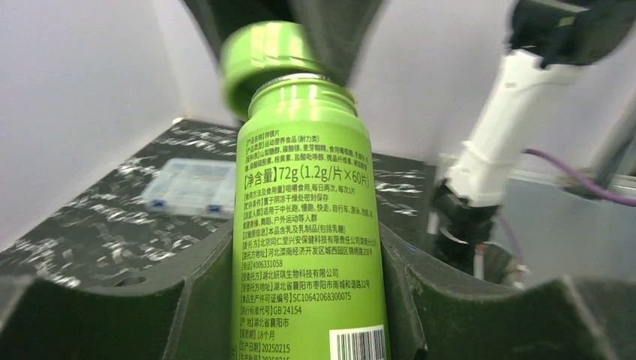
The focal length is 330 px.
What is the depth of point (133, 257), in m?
0.574
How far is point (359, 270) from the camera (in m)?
0.089
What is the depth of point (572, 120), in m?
0.622
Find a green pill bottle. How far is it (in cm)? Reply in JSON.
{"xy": [307, 285], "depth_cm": 8.4}
